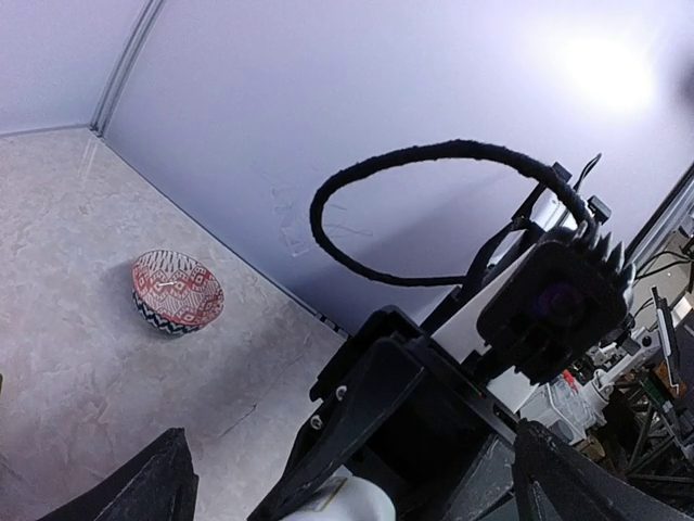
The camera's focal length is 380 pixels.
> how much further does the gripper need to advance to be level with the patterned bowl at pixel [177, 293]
330 millimetres
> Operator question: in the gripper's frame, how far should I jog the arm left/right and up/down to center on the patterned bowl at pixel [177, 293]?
218 millimetres left, 151 millimetres down
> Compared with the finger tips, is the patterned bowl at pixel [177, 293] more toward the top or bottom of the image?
top
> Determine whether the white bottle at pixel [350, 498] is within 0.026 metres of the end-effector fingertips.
yes
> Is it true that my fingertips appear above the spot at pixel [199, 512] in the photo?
yes
